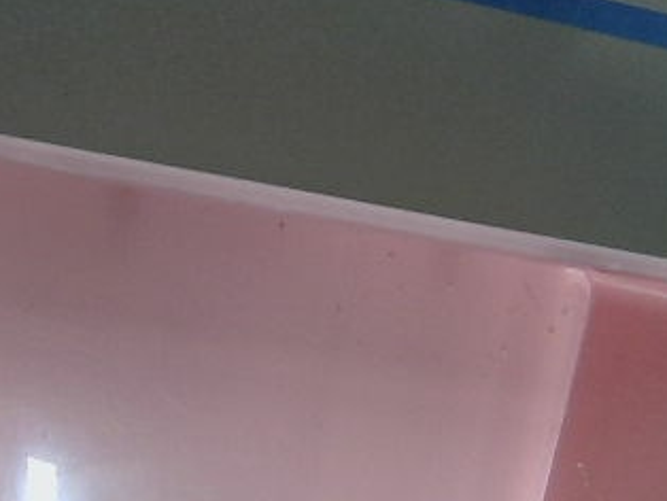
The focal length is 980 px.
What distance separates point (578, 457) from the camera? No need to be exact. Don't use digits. thirty centimetres
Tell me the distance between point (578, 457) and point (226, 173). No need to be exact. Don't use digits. fourteen centimetres
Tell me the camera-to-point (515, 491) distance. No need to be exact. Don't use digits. thirty-one centimetres
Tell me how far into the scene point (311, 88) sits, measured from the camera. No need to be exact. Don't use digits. twenty-nine centimetres
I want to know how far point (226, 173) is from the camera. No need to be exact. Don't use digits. twenty-nine centimetres
